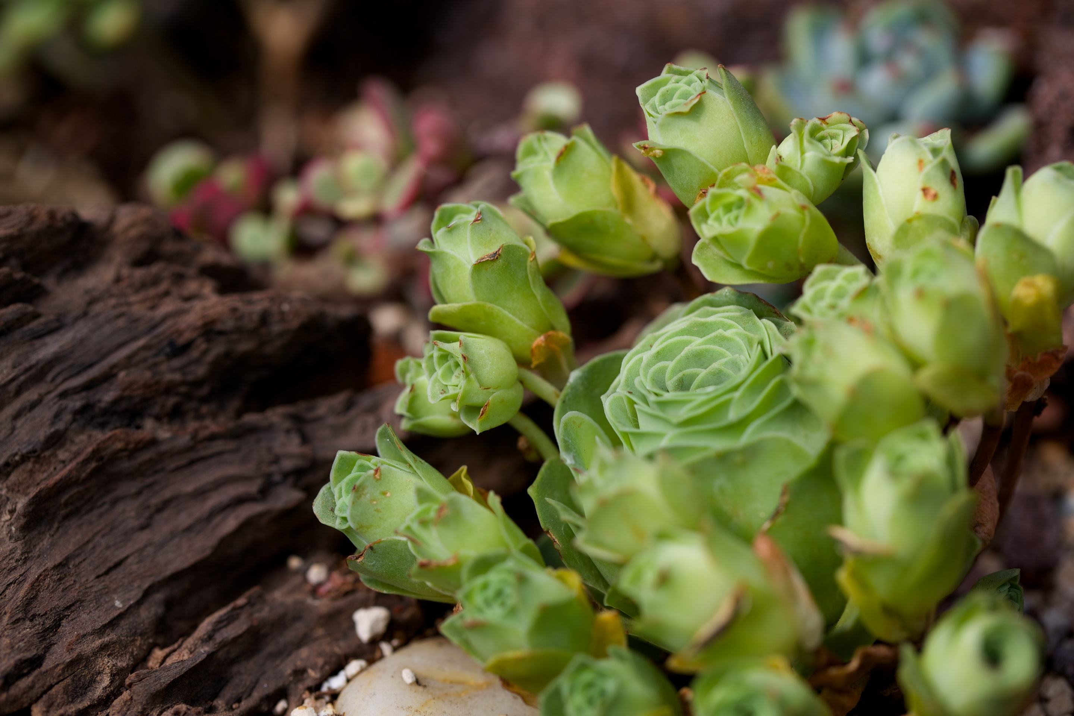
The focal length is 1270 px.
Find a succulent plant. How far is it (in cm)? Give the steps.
Location: (595, 204)
Opposite edges: (520, 144), (672, 264)
Size in pixels = √((672 - 520)² + (264 - 144)²) = 194 px
Actual size ≈ 4.0 cm
Distance from the camera = focal length × actual size / size in pixels = 1270 × 4.0 / 194 = 26.2 cm
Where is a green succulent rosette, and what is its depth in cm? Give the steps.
Location: (719, 402)
Opposite edges: (669, 321), (776, 503)
Size in pixels = √((776 - 669)² + (503 - 321)²) = 211 px
Actual size ≈ 3.5 cm
Distance from the camera = focal length × actual size / size in pixels = 1270 × 3.5 / 211 = 21.1 cm
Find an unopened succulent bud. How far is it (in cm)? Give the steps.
Location: (904, 526)
Opposite edges: (894, 640), (915, 423)
Size in pixels = √((915 - 894)² + (640 - 423)²) = 218 px
Actual size ≈ 3.3 cm
Distance from the camera = focal length × actual size / size in pixels = 1270 × 3.3 / 218 = 19.2 cm
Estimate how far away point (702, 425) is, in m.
0.208
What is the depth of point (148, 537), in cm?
26.1
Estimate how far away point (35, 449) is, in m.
0.255
